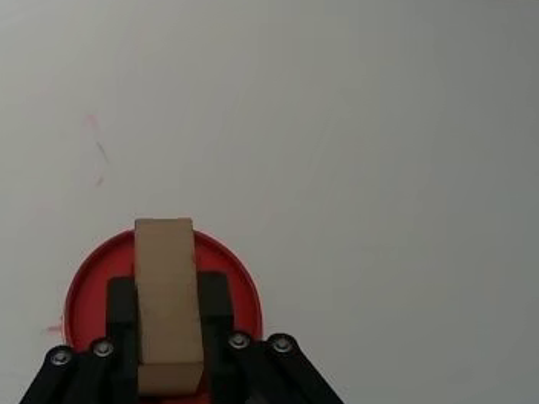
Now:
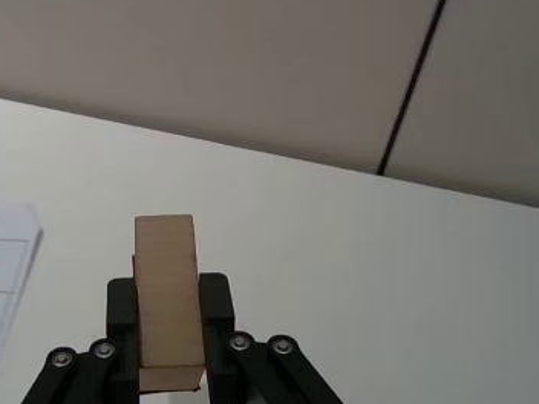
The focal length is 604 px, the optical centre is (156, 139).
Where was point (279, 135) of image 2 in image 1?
out of view
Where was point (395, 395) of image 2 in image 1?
[288, 214]
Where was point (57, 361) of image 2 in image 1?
on the gripper
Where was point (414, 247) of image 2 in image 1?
[316, 47]
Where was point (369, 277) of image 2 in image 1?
[261, 85]
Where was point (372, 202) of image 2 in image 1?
[268, 2]
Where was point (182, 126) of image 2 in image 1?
out of view
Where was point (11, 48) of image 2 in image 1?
out of view
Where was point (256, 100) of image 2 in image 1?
out of view
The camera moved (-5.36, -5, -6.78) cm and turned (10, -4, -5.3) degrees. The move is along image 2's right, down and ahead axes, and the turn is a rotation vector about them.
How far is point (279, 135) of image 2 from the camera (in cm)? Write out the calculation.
Match in image 1: out of view, so can't triangulate
Depth by eye: about 43.2 cm
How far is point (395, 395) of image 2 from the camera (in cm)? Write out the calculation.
Match in image 1: (288, 214)
Lens distortion: small
With the camera's turn undone = (288, 214) rotated by (-10, 4, 5.3) degrees = (326, 342)
Disparity in x = 326 - 395 = -69 px
Pixels from centre = 326 - 156 = 170 px
Depth = (focal length * move right - pixels from centre * move ahead) / disparity = (604 * (-5.36) - 170 * (-6.78)) / (-69) = (-3237.44 - (-1152.6)) / (-69) = -2084.84 / (-69) = 30.2 cm
